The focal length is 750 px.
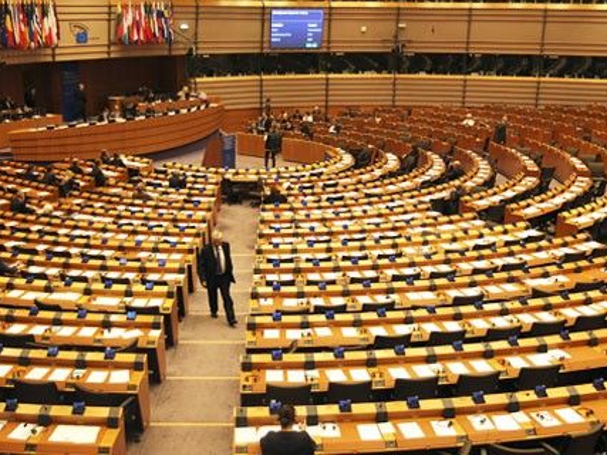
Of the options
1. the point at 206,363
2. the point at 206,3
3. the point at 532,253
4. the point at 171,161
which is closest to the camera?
the point at 206,363

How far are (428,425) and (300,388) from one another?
1405 mm

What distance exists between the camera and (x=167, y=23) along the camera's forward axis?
2918cm

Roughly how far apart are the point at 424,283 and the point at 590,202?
27.8ft

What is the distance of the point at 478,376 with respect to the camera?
8.54 m

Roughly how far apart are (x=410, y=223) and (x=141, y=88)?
62.2 ft

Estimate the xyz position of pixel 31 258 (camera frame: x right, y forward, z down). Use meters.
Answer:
(-4.79, 13.10, 0.54)

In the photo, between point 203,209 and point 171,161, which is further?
point 171,161

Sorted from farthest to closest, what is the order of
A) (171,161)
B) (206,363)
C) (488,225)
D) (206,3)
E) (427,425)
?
(206,3) → (171,161) → (488,225) → (206,363) → (427,425)

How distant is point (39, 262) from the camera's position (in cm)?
1295

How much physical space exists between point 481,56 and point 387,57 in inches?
167

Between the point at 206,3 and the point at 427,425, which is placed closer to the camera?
the point at 427,425

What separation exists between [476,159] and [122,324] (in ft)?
48.6

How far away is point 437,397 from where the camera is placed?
8822mm

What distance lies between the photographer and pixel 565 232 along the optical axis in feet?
51.9

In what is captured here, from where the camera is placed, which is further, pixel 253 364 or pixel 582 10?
pixel 582 10

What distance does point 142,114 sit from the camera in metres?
26.5

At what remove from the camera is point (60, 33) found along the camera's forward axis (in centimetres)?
2600

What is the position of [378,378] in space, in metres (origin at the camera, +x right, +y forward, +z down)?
(0.87, 8.78, 1.75)

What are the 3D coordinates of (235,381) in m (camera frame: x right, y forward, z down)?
(-0.93, 10.25, 2.11)

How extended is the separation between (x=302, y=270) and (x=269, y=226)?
10.9 ft

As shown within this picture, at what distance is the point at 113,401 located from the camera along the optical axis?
8303mm

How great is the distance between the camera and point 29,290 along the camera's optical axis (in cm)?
1154
